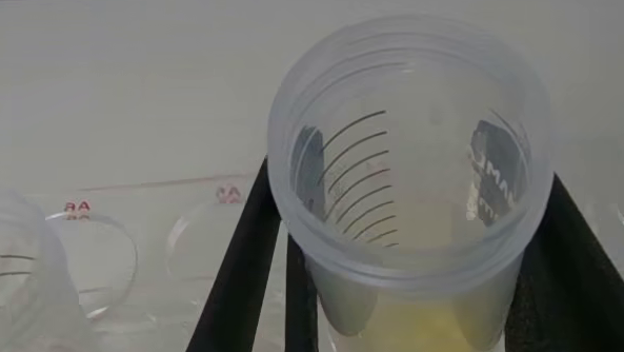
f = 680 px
depth from camera for the point at (x=617, y=39)
Use millimeters. Number only.
319
need distance the point at (x=108, y=328) to the point at (x=355, y=6)
Use millimeters. Number only.
190
Could you estimate how much farther the point at (x=355, y=6) is from the camera than the point at (x=108, y=328)? Use millimeters. Number only.
99
does the point at (x=52, y=37) sit further than 130 mm away from the lens
(yes/no)
Yes
I want to know how far the point at (x=173, y=327) is from the camera. Use millimeters. Number only.
233
So how far away from us is the point at (x=504, y=17) in this picture? Use millimeters. Number only.
327
need distance the point at (x=52, y=37) to the point at (x=173, y=327)
Use millimeters. Number only.
161
What's the range from the camera to the point at (x=63, y=42)? Use millimeters. Number only.
317
